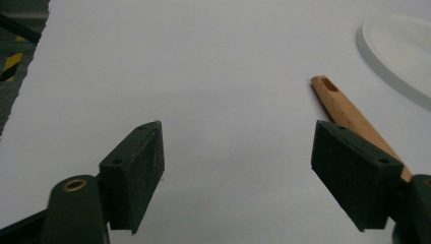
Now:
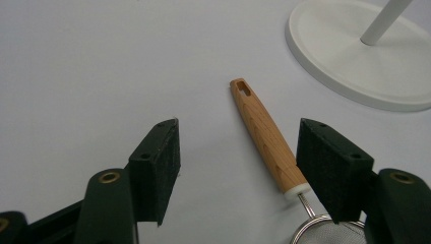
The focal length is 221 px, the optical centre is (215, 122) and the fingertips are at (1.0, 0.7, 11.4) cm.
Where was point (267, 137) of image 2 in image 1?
[363, 131]
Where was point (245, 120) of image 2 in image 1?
[333, 114]
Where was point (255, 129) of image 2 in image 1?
[349, 123]
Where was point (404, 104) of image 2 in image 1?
out of view
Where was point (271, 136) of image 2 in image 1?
[370, 132]
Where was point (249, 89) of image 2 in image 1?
[335, 86]
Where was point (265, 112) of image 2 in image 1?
[356, 108]
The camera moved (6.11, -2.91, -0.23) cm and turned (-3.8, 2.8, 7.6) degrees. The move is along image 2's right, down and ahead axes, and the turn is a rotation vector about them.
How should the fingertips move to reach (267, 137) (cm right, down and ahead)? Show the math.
Match in image 1: (363, 131)
Lens distortion: small
Corrected for the turn = (363, 131) rotated by (3.8, -2.8, -7.6) degrees = (347, 98)
Shift in x = 347 − 267 = 80 px
Pixels from centre = 347 − 215 = 132 px
Depth = (focal length × move right − pixels from centre × move ahead) ÷ shift = (221 × 6.11 − 132 × (-0.23)) ÷ 80 = (1350.31 − (-30.36)) ÷ 80 = 1380.67 ÷ 80 = 17.3 cm
Right of the camera = (x − centre x) × depth ÷ focal length = (267 − 215) × 17.3 ÷ 221 = 4.1 cm
Down from the camera = (y − centre y) × depth ÷ focal length = (137 − 122) × 17.3 ÷ 221 = 1.2 cm
From the fingertips = (right, down, depth) − fingertips = (4.1, 1.2, 17.3) − (1.0, 0.7, 11.4) = (3.1, 0.5, 5.9) cm
If I closed now, would that point be between the fingertips? no
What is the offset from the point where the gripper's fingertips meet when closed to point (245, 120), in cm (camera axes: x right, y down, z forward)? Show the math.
Match in image 1: (333, 114)
Lens distortion: small
Corrected for the turn = (333, 114) rotated by (3.8, -2.8, -7.6) degrees = (317, 85)
Shift in x = 317 − 245 = 72 px
Pixels from centre = 317 − 215 = 102 px
Depth = (focal length × move right − pixels from centre × move ahead) ÷ shift = (221 × 6.11 − 102 × (-0.23)) ÷ 72 = (1350.31 − (-23.46)) ÷ 72 = 1373.77 ÷ 72 = 19.1 cm
Right of the camera = (x − centre x) × depth ÷ focal length = (245 − 215) × 19.1 ÷ 221 = 2.6 cm
Down from the camera = (y − centre y) × depth ÷ focal length = (120 − 122) × 19.1 ÷ 221 = -0.2 cm
From the fingertips = (right, down, depth) − fingertips = (2.6, -0.2, 19.1) − (1.0, 0.7, 11.4) = (1.6, -0.9, 7.7) cm
If I closed now, would that point be between the fingertips? no
